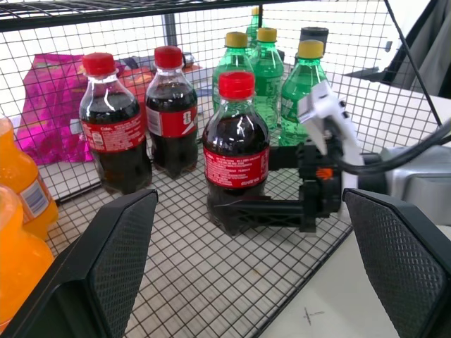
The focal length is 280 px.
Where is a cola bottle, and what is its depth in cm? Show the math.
Position in the image: (235, 137)
Opposite edges: (231, 72), (240, 199)
Apparent size = √((240 − 231)² + (199 − 72)²) = 127 px
Physical size ≈ 11.3 cm
Depth = focal length × physical size / apparent size = 280 × 11.3 / 127 = 24.9 cm
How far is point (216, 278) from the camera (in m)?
0.25
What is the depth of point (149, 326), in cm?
21.1
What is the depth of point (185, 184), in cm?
35.6
